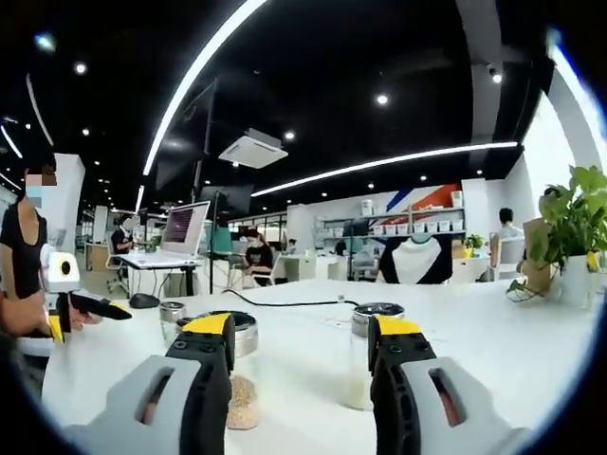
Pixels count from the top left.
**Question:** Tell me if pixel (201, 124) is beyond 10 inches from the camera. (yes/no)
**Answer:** Yes

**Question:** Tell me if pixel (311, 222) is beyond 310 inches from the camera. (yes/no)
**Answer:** No

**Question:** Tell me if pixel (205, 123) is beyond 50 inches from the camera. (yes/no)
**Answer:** No

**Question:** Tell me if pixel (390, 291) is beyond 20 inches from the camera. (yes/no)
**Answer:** Yes

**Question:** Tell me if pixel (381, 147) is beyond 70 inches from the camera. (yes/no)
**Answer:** Yes

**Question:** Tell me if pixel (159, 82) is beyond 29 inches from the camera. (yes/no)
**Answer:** Yes

